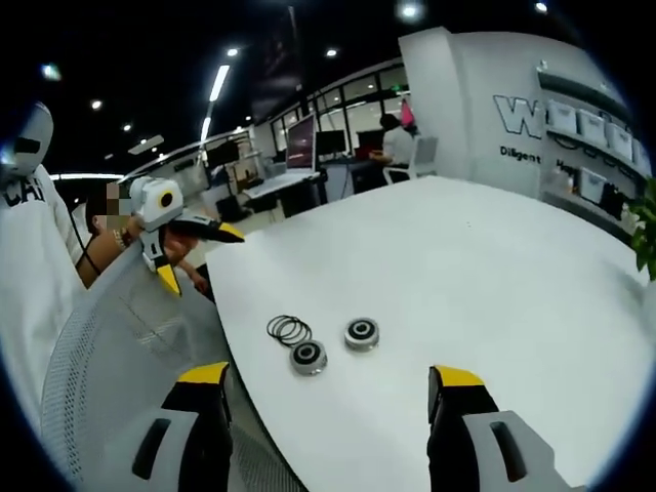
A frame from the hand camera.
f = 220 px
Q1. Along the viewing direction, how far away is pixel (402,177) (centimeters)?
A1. Approx. 187.1 cm

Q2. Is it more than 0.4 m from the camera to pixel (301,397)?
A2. No

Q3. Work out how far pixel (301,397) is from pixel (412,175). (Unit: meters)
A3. Approx. 1.970 m

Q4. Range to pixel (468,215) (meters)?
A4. Approx. 0.533 m

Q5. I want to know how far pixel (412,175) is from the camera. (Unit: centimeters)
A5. Approx. 176.0 cm

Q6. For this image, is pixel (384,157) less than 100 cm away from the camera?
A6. No

